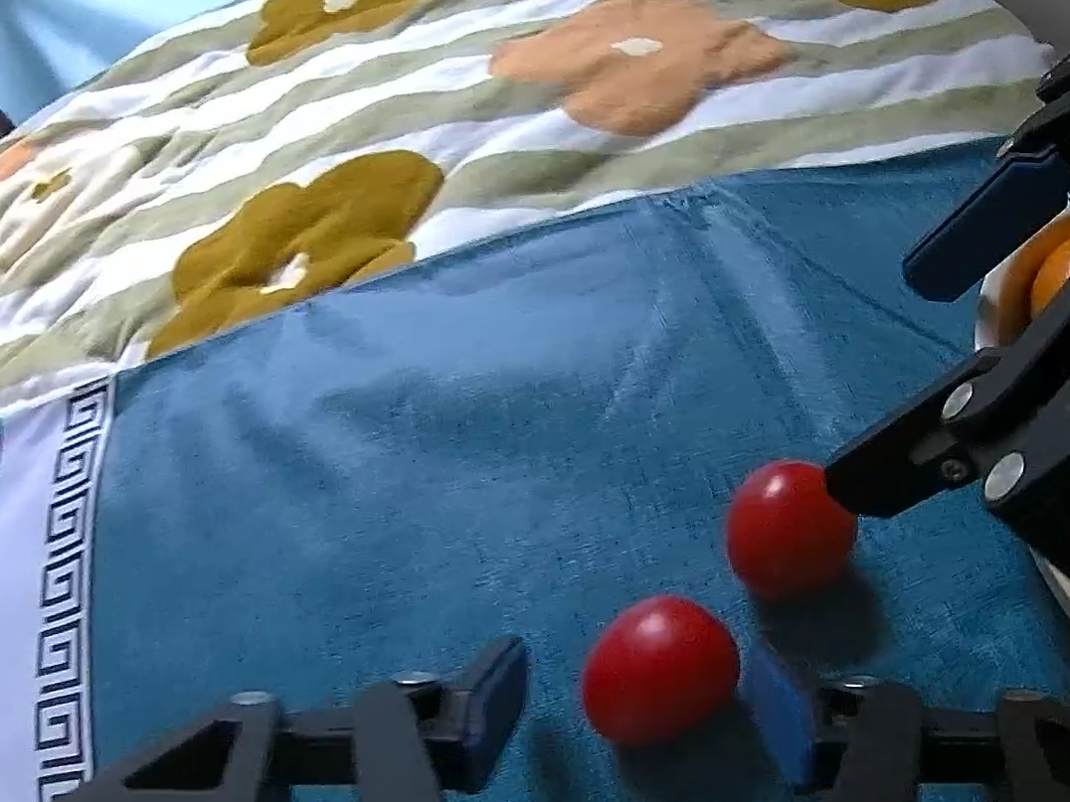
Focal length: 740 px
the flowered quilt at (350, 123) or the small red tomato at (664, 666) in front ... the small red tomato
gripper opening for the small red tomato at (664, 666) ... 35 mm
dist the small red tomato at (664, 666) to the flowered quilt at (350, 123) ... 671 mm
